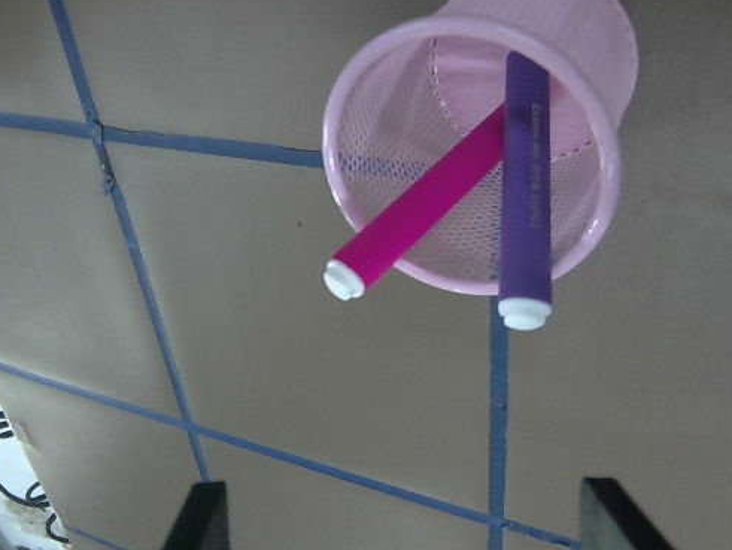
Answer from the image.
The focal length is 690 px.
**Question:** What is the Euclidean distance between the spot at (328, 431) and the spot at (263, 418)? Report lengths in inches.
**Answer:** 2.2

**Question:** What's the length of the vector from the spot at (647, 289) to the spot at (679, 215)? Report lengths in inches.
**Answer:** 1.6

**Question:** depth from camera for the spot at (647, 289)
Report lengths in inches.
**Answer:** 12.7

**Question:** The spot at (691, 145) further away than the spot at (538, 185)? Answer yes or no.
**Answer:** Yes.

**Question:** Give the depth of the spot at (263, 418) relative to the camera. Report lengths in inches.
**Answer:** 19.9

**Question:** what depth is the spot at (328, 431) at
Report lengths in inches.
**Answer:** 19.0

**Question:** Which is closer: the spot at (679, 215), the spot at (570, 532)?
**Answer:** spot at (679, 215)

**Question:** need distance the spot at (538, 185) to the spot at (570, 532)
Report lengths in inches.
**Answer:** 12.4

